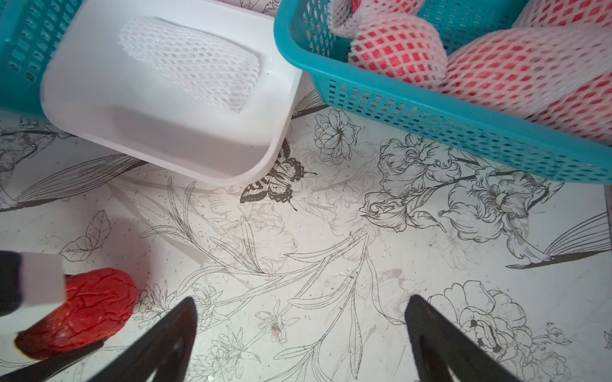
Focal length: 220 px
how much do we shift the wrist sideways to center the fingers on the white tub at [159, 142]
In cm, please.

Left 17.4 cm.

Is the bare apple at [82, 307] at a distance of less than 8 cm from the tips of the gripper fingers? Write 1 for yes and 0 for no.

0

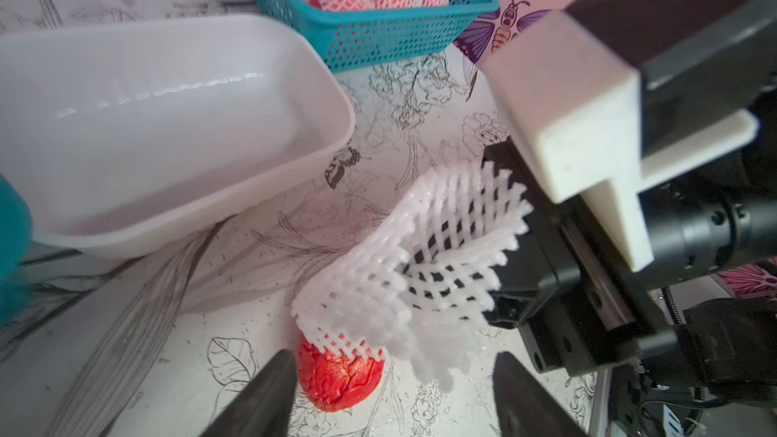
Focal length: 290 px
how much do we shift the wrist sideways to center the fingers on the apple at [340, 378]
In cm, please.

Left 3.8 cm.

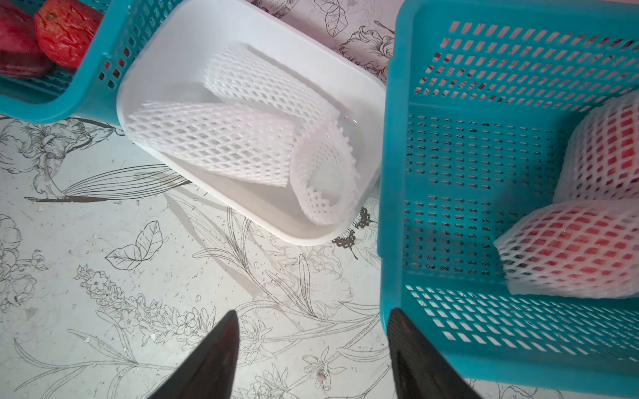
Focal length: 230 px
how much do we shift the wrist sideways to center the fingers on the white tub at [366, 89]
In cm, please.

Right 5.0 cm.

